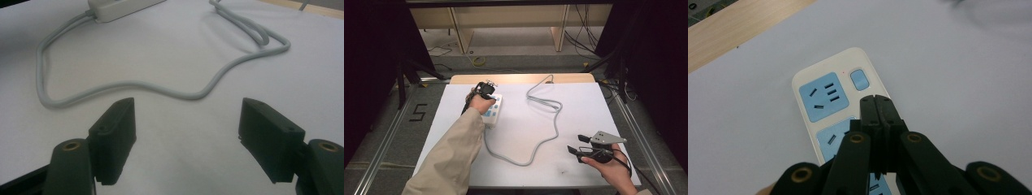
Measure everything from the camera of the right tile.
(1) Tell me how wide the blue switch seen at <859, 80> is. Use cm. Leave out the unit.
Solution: 1.2
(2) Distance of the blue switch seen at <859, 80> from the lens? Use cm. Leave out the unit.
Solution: 14.7
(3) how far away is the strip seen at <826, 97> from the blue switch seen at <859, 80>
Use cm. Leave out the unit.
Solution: 3.1
